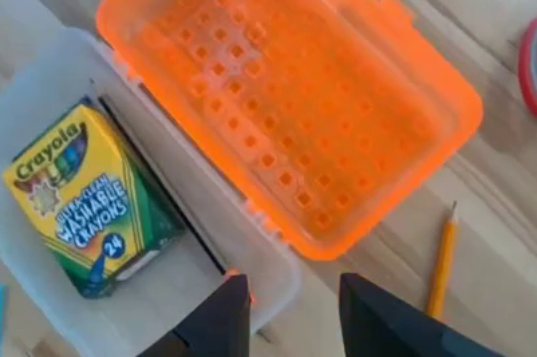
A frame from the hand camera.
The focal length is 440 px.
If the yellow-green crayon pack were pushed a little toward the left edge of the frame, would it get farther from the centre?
Yes.
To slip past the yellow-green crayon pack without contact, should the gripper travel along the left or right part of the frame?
Right.
